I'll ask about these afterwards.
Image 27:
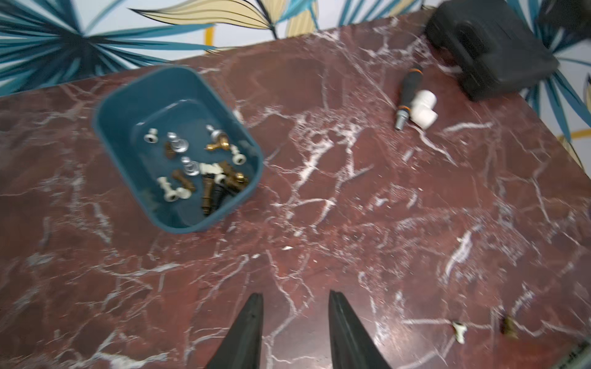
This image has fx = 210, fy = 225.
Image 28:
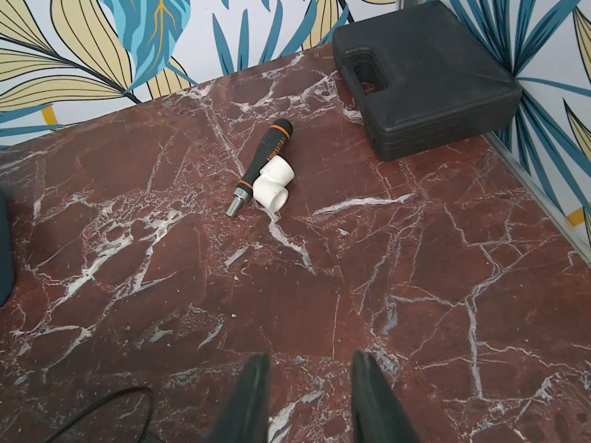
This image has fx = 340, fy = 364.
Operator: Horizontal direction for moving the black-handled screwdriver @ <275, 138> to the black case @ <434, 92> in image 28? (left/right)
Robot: right
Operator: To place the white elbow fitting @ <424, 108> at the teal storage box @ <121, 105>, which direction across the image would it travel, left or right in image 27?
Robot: left
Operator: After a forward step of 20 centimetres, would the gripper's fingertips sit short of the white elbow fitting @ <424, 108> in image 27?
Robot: yep
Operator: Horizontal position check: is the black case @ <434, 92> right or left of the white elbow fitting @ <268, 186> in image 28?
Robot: right
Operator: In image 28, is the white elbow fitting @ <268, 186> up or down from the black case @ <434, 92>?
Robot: down
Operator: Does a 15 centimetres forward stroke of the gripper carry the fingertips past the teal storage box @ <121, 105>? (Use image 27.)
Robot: nope
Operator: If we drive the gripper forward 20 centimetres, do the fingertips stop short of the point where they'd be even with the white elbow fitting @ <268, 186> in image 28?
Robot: yep
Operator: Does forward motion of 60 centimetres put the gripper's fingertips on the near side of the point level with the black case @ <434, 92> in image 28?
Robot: nope
